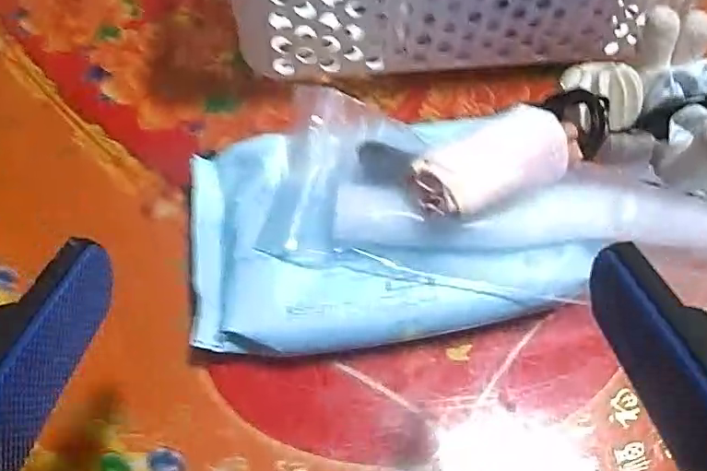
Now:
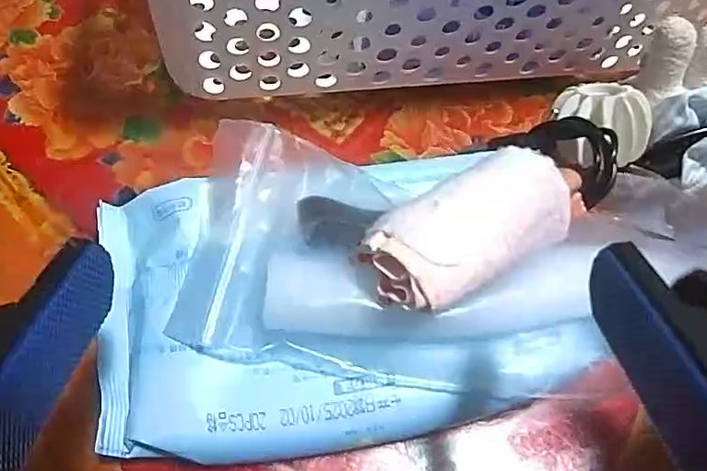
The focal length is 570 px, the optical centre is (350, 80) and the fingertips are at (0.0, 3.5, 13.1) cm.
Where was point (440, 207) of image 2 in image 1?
[466, 138]
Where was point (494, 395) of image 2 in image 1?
[512, 297]
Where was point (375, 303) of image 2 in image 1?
[418, 215]
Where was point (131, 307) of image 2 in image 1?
[222, 234]
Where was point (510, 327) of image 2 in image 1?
[523, 243]
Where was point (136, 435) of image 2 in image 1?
[230, 327]
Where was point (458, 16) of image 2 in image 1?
[480, 8]
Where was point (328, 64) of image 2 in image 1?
[377, 48]
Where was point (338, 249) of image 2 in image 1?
[389, 180]
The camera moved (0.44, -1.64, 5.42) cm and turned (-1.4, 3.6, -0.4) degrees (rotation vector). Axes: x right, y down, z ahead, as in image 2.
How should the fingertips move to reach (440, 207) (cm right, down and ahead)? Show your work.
Same point in image 1: (466, 138)
Lens distortion: small
Corrected for the turn = (466, 138) rotated by (1.4, -3.6, 0.4) degrees = (429, 124)
Parallax in y = 124 - 207 = -83 px
Pixels from centre = 124 - 80 = 44 px
Depth = (focal length · move down - pixels from centre · move ahead) / parallax = (570 · (-1.64) - 44 · 5.42) / (-83) = (-934.8 - 238.48) / (-83) = -1173.28 / (-83) = 14.1 cm
Right of the camera = (x - centre x) · depth / focal length = (440 - 350) · 14.1 / 570 = 2.2 cm
Down from the camera = (y - centre y) · depth / focal length = (207 - 80) · 14.1 / 570 = 3.1 cm
From the fingertips = (right, down, depth) - fingertips = (2.2, 3.1, 14.1) - (0.0, 3.5, 13.1) = (2.2, -0.4, 1.0) cm
If I closed now, would that point be between the fingertips? maybe
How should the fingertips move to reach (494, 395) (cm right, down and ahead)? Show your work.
Same point in image 1: (512, 297)
Lens distortion: too large to triangulate
Depth by eye ≈ 14.4 cm
Right of the camera ≈ 4.2 cm
Down from the camera ≈ 9.2 cm
From the fingertips = (right, down, depth) - fingertips = (4.2, 9.2, 14.4) - (0.0, 3.5, 13.1) = (4.2, 5.7, 1.3) cm
If I closed now, would that point be between the fingertips? no
